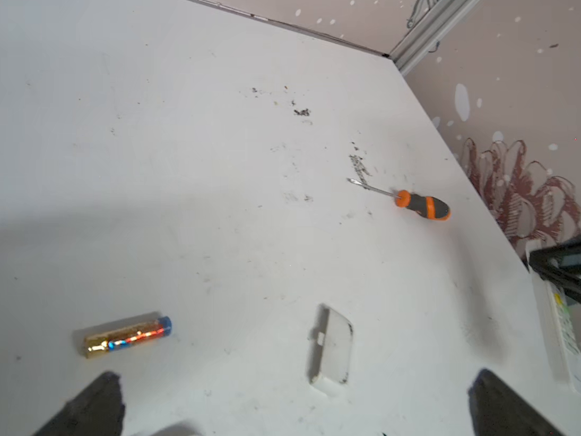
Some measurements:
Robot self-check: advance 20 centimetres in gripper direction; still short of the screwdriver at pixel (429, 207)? yes
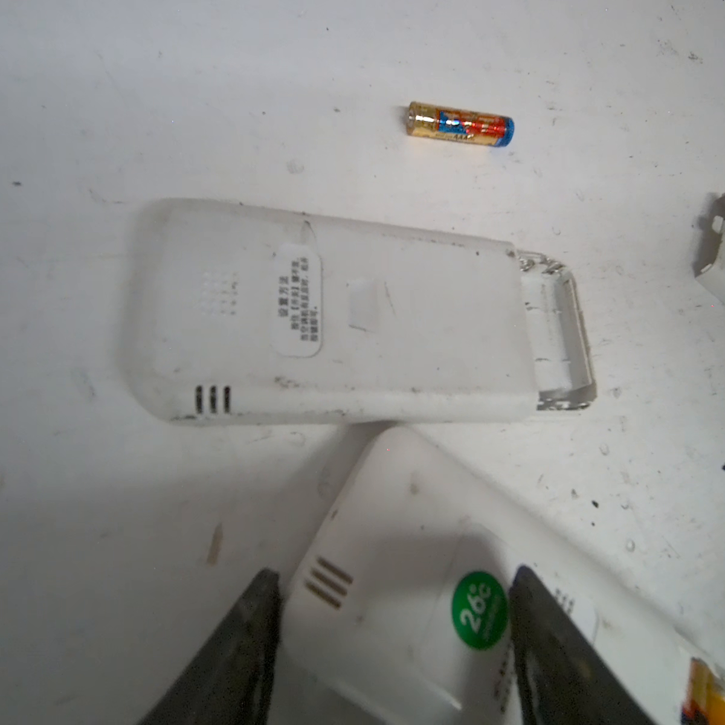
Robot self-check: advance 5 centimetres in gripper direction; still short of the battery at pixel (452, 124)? yes
